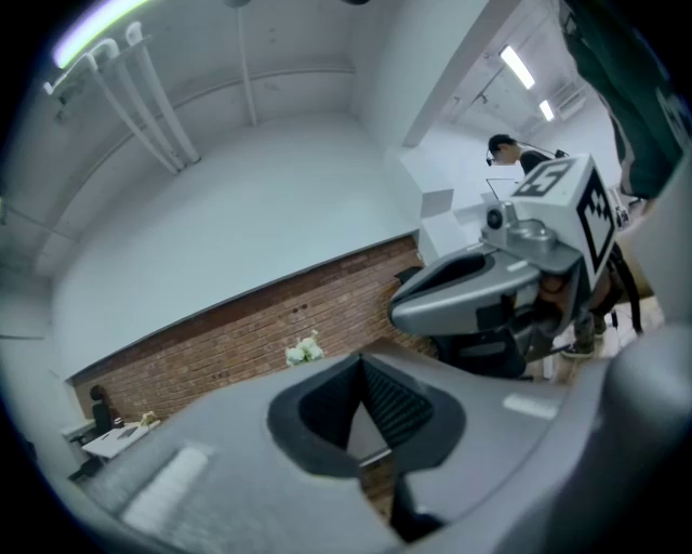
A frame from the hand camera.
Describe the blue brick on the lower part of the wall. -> The brick on the lower part of the wall is reddish-brown, not blue.
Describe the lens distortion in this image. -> Strong fisheye curvature with dark corners.
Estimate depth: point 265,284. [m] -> 0.976
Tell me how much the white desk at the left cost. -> I can't tell what the desk cost from a photo.
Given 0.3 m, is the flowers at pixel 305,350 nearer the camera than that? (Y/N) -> N
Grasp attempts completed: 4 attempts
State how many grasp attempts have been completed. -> 4 grasp attempts have been completed.
